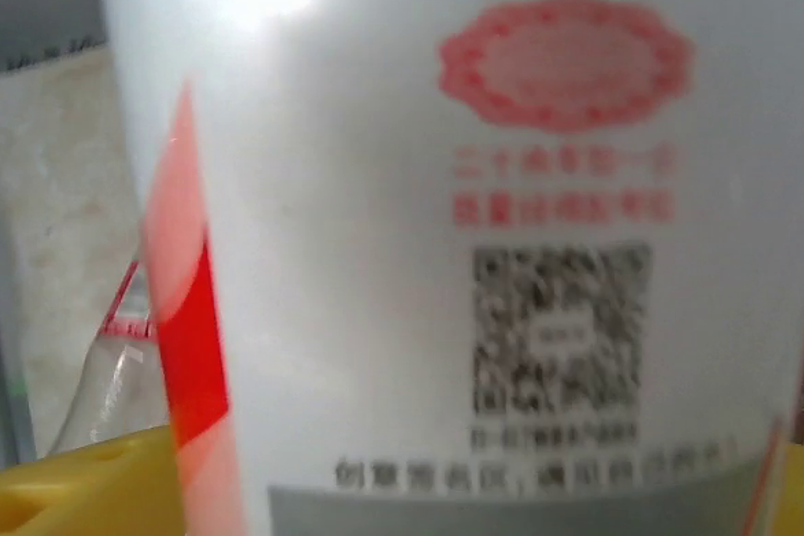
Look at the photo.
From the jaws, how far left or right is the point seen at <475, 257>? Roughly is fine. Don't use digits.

right three millimetres

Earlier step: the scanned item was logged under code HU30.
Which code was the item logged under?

Code HU30

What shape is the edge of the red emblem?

The red emblem is a rounded shape with a scalloped edge.

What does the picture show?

A blurry close-up of a shiny whitish container printed with red and dark Chinese text and a square code, with a clear bottle-like object and yellow parts at the edges.

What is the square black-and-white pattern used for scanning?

Barcode

